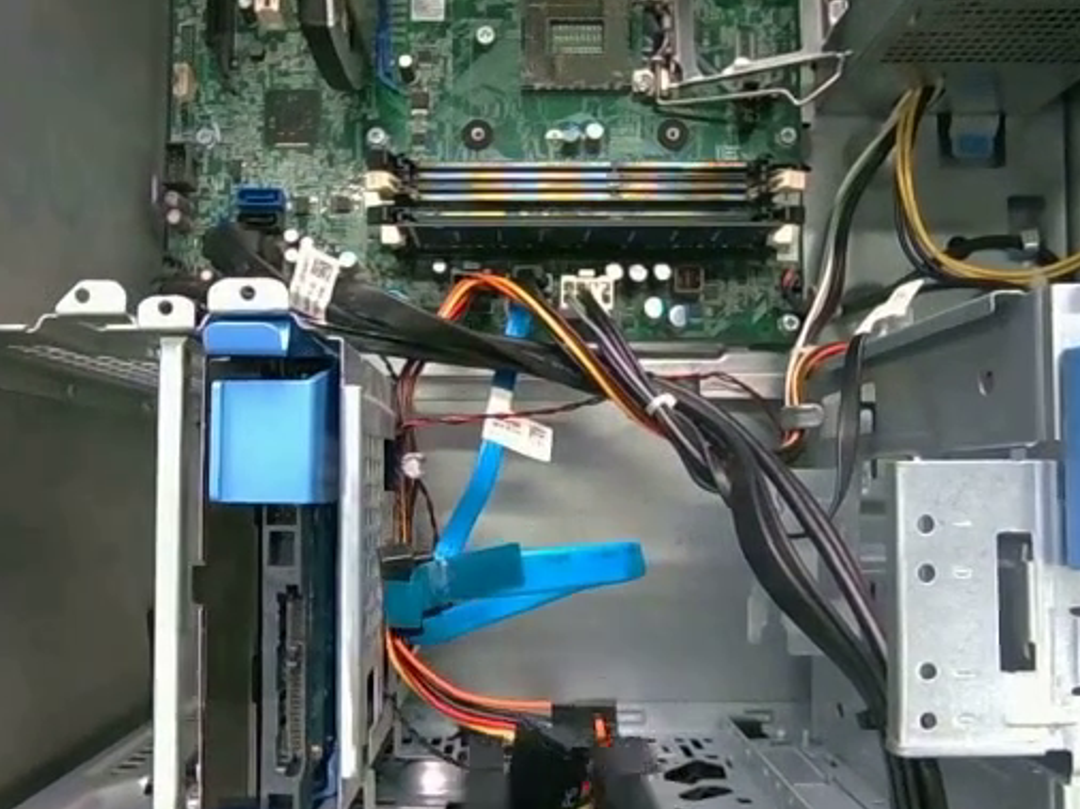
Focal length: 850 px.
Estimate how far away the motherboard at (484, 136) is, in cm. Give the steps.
Physical size ≈ 24.3 cm
Edge pixels: (171, 136), (803, 136)
Apparent size = 803 − 171 = 632 px
Distance = focal length × physical size / apparent size = 850 × 24.3 / 632 = 32.7 cm
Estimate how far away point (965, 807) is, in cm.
20.3
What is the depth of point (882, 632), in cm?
20.8
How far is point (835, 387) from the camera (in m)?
0.28
